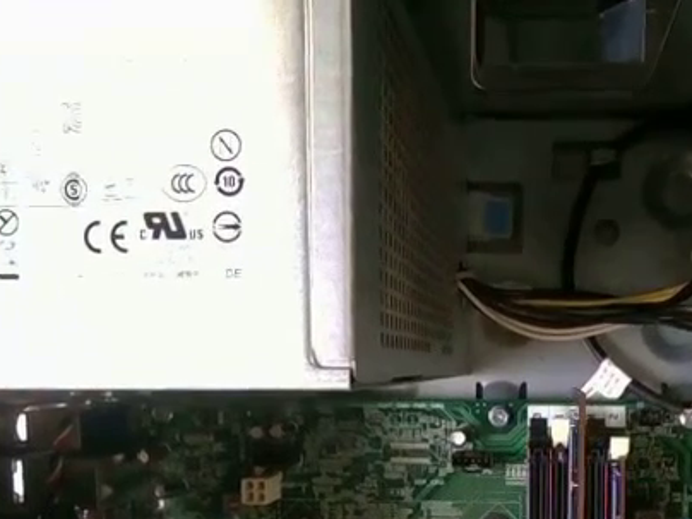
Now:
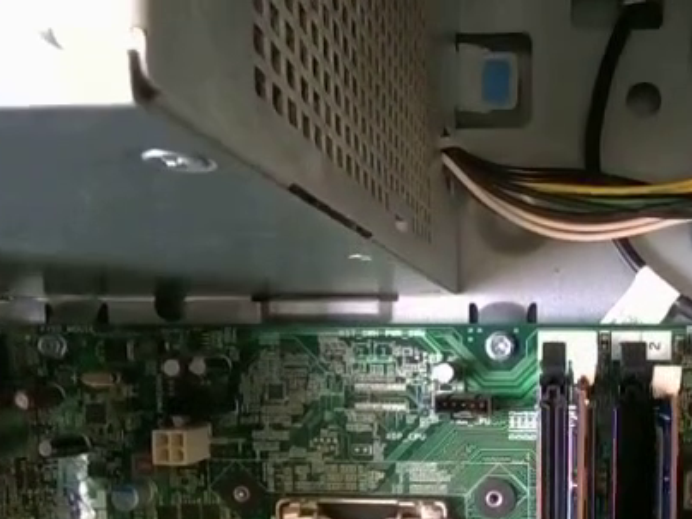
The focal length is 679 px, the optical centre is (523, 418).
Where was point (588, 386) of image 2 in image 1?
[563, 448]
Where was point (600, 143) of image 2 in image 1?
[574, 266]
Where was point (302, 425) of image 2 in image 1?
[350, 474]
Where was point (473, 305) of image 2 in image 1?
[479, 384]
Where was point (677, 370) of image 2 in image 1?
[627, 439]
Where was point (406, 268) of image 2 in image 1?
[437, 379]
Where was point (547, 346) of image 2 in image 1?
[533, 421]
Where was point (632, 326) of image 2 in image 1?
[597, 401]
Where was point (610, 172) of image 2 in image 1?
[582, 288]
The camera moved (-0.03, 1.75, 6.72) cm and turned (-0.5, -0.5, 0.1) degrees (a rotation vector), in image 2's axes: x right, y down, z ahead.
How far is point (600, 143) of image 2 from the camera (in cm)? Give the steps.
In image 1: (574, 266)
Lens distortion: small
Corrected for the turn = (574, 266) rotated by (0.5, 0.5, -0.1) degrees = (580, 260)
Disparity in y = 260 - 143 = 117 px
Pixels from centre = 260 - 418 = -158 px
Depth = (focal length * move down - pixels from centre * move ahead) / disparity = (679 * 1.75 - (-158) * 6.72) / 117 = (1188.25 - (-1061.76)) / 117 = 2250.01 / 117 = 19.2 cm
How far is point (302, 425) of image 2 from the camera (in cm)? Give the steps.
In image 1: (350, 474)
Lens distortion: small
Corrected for the turn = (350, 474) rotated by (0.5, 0.5, -0.1) degrees = (357, 468)
Disparity in x = 357 - 302 = 55 px
Pixels from centre = 357 - 523 = -166 px
Depth = (focal length * move right - pixels from centre * move ahead) / disparity = (679 * (-0.03) - (-166) * 6.72) / 55 = (-20.37 - (-1115.52)) / 55 = 1095.15 / 55 = 19.9 cm
